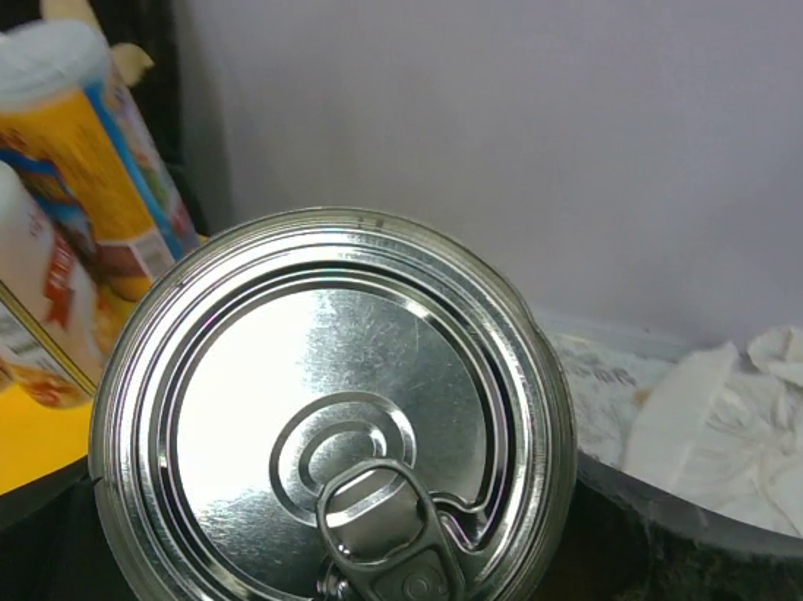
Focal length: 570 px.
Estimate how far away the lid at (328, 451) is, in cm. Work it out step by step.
Physical size ≈ 8.1 cm
Endpoints: (89, 451), (574, 451)
Apparent size = 574 − 89 = 485 px
Distance from the camera = focal length × physical size ÷ apparent size = 570 × 8.1 ÷ 485 = 9.5 cm
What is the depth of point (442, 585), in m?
0.085
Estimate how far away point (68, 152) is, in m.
0.276
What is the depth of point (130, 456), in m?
0.094
